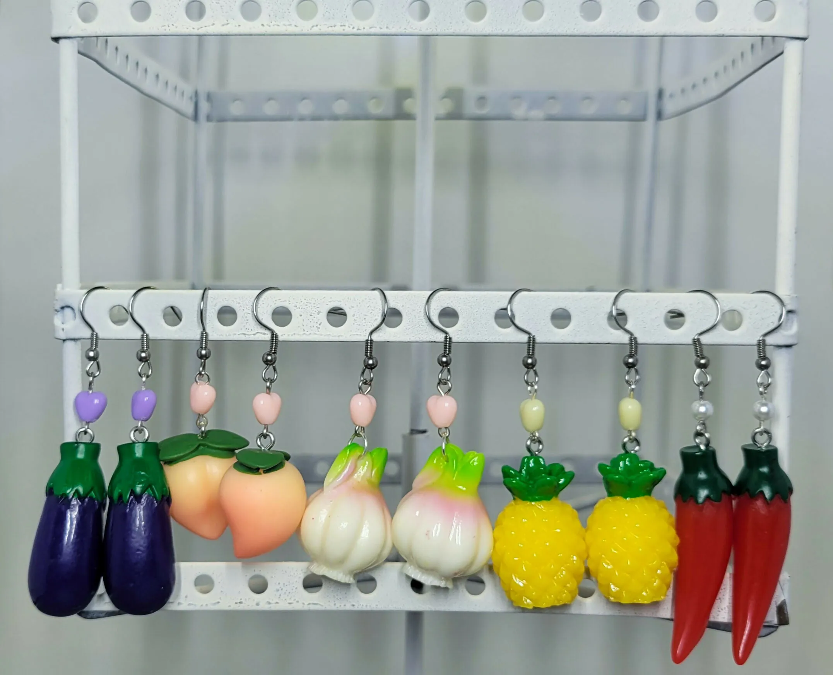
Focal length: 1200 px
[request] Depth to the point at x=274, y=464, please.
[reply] 273 millimetres
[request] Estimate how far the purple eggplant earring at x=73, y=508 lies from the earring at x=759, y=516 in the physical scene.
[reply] 153 millimetres
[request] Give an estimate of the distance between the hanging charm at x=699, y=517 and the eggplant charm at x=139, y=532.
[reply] 125 millimetres
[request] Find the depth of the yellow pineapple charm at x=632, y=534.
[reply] 268 millimetres
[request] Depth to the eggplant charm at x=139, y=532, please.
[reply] 266 millimetres
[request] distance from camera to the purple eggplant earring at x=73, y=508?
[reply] 266 millimetres
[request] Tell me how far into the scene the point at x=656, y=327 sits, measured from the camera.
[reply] 271 millimetres
